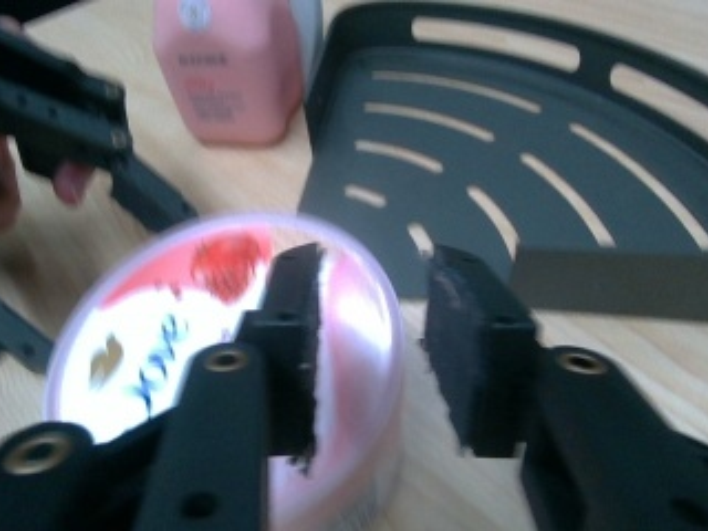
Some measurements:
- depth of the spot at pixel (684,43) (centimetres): 33.1
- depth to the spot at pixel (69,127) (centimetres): 18.1
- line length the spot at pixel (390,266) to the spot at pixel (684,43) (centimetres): 27.3
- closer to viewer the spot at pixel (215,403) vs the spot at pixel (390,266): spot at pixel (215,403)
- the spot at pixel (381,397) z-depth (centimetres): 11.5
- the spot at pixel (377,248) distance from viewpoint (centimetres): 23.4
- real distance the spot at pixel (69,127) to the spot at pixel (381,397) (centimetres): 16.0
